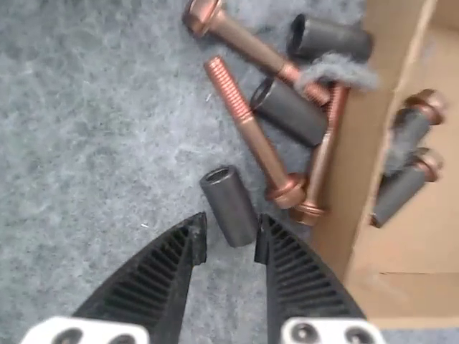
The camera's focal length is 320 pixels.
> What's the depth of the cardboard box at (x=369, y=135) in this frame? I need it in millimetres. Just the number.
139
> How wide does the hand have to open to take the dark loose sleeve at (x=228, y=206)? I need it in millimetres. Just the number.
18
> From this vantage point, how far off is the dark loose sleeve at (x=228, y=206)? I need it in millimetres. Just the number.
146
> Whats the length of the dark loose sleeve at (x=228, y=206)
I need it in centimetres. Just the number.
3.9
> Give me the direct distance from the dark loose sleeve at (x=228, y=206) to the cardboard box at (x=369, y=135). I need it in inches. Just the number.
2.7
